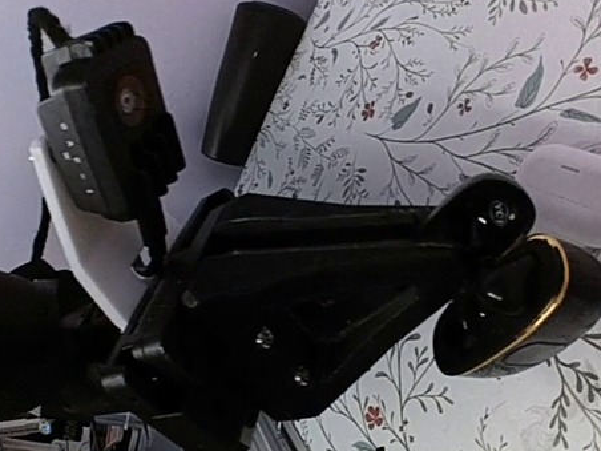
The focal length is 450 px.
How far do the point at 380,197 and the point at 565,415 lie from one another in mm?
197

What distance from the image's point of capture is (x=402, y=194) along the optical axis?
30.1 centimetres

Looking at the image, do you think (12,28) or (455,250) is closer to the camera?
(455,250)

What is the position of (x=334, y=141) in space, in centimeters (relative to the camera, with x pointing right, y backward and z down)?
(3.0, -40.2, -7.5)

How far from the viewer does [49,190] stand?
0.391ft

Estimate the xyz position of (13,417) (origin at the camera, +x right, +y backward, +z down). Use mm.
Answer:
(-126, -158, 80)

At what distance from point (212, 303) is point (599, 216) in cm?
14.9

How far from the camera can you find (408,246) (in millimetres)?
122

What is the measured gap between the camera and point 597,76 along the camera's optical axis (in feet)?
0.618

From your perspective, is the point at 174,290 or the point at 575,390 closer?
the point at 174,290

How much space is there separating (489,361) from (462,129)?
19.5 cm

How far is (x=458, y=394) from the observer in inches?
8.53

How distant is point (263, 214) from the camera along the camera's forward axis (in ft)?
0.497

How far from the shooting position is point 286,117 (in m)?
0.512

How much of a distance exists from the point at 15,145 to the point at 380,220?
1.915 feet

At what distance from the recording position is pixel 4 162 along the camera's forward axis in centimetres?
53.5

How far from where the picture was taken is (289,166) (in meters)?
0.467

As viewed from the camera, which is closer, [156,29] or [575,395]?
[575,395]

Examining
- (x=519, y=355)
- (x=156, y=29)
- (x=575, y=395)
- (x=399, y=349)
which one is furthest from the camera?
(x=156, y=29)

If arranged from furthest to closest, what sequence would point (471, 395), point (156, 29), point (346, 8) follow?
point (156, 29) → point (346, 8) → point (471, 395)

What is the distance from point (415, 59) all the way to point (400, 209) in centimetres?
23.6

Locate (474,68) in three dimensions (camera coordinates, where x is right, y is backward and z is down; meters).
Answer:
(0.112, -0.271, -0.104)

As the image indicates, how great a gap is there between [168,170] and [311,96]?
1.175 ft
